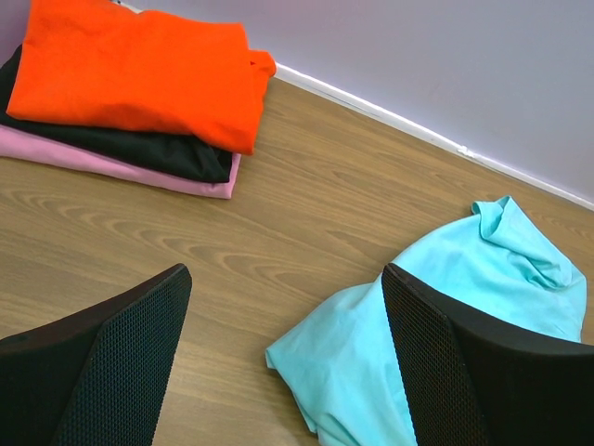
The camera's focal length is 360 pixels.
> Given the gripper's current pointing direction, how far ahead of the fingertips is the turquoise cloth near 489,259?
Roughly 7.6 in ahead of the tips.
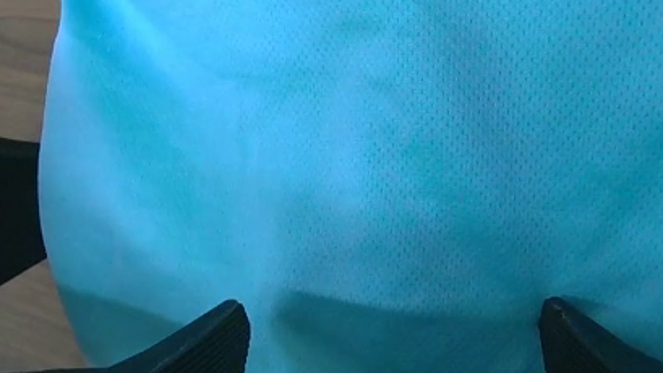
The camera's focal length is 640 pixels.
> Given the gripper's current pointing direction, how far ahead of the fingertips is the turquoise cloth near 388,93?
Roughly 1.4 in ahead of the tips.
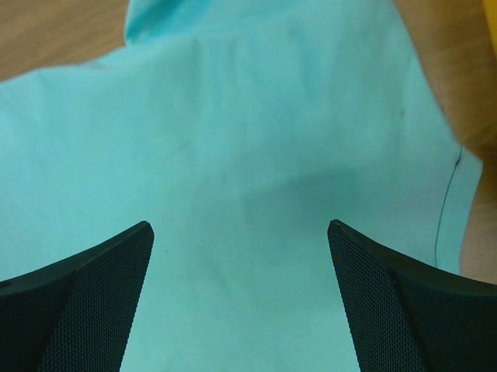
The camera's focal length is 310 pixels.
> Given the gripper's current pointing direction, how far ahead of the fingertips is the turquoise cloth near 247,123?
Roughly 4.0 in ahead of the tips.
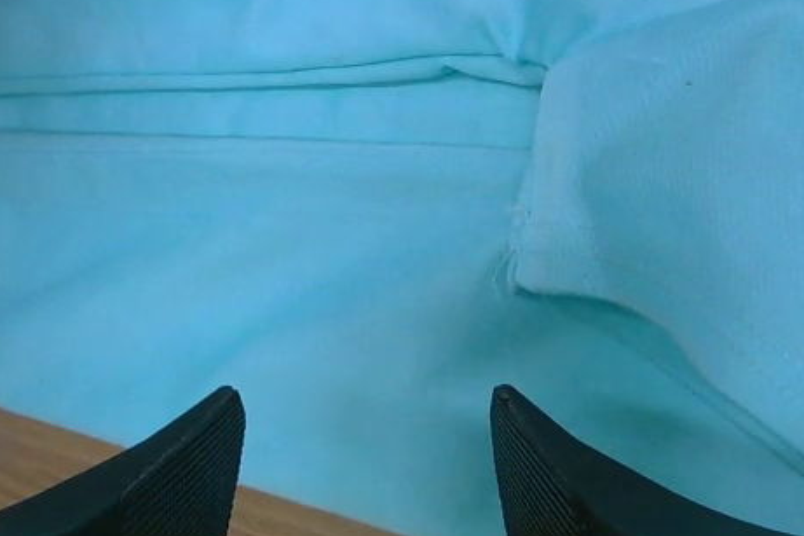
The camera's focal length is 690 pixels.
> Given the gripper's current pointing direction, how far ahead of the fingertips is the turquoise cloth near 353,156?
Roughly 3.8 in ahead of the tips.
